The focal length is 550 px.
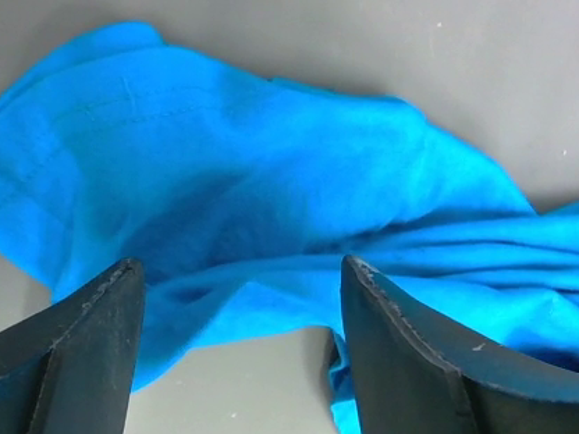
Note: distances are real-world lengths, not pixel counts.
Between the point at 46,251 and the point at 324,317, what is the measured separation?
3.80 inches

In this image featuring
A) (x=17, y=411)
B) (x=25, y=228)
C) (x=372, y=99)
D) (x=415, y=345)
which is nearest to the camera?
(x=17, y=411)

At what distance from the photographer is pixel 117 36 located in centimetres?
14.0

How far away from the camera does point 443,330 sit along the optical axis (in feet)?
0.316

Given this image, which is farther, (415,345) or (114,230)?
(114,230)

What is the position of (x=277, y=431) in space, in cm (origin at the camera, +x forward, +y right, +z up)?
(24.9, -0.6, -9.7)

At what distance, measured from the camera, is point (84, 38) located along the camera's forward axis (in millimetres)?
139

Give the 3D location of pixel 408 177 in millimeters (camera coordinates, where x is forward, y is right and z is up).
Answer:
(209, 44, 15)

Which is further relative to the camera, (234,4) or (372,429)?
(234,4)

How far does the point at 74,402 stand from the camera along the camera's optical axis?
89 millimetres

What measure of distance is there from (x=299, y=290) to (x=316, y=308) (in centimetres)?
1.0

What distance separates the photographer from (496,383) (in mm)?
70

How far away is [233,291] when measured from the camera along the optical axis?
6.69 inches

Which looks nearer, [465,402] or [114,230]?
[465,402]

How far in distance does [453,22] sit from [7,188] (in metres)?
0.176

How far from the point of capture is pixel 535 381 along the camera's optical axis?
0.071 meters

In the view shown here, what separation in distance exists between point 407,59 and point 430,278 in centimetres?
8.6

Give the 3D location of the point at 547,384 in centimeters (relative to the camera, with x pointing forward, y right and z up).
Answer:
(6.9, 3.1, -2.0)

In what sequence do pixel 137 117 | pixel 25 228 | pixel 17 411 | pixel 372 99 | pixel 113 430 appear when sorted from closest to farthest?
pixel 17 411
pixel 113 430
pixel 137 117
pixel 25 228
pixel 372 99

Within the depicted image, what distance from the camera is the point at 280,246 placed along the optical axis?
0.196 meters

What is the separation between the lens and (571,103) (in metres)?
0.269

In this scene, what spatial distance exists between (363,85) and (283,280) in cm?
8.2
